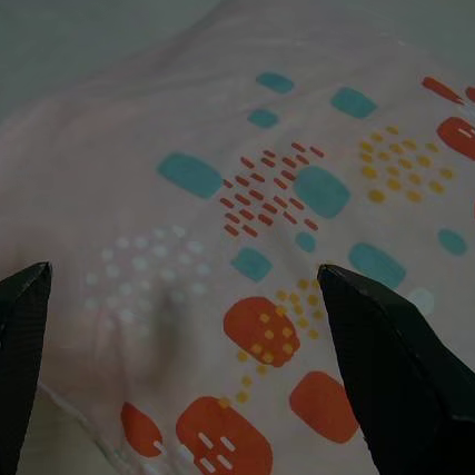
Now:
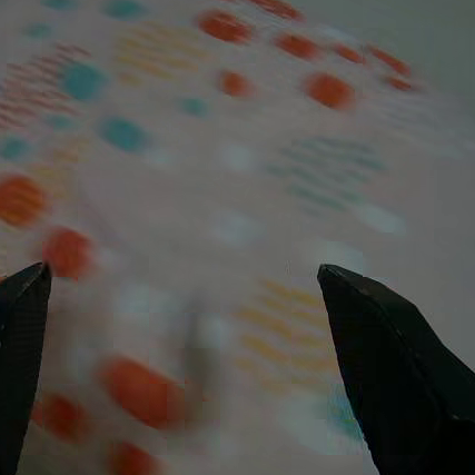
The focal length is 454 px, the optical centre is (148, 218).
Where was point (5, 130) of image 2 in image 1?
[236, 236]
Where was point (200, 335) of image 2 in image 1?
out of view
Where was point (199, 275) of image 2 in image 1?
out of view
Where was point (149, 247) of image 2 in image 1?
hidden
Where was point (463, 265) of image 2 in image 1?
out of view
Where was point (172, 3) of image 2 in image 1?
[405, 102]
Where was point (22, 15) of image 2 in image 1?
[239, 93]
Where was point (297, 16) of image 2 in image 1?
out of view
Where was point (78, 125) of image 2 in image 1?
[320, 243]
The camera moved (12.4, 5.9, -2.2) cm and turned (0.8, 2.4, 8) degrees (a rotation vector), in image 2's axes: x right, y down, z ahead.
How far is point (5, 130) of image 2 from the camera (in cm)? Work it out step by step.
Same point in image 1: (236, 236)
Lens distortion: small
Without the rotation = (236, 236) rotated by (-0.8, -2.4, -8) degrees = (219, 231)
Disparity in x = 219 - 5 = 214 px
Pixels from centre = 219 - 148 = 71 px
Depth = (focal length · move right - pixels from centre · move ahead) / disparity = (454 · 12.4 - 71 · (-2.2)) / 214 = (5629.6 - (-156.2)) / 214 = 5785.8 / 214 = 27.0 cm
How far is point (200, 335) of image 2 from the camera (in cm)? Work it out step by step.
Same point in image 1: out of view, so can't triangulate
Depth by eye ≈ 21.5 cm
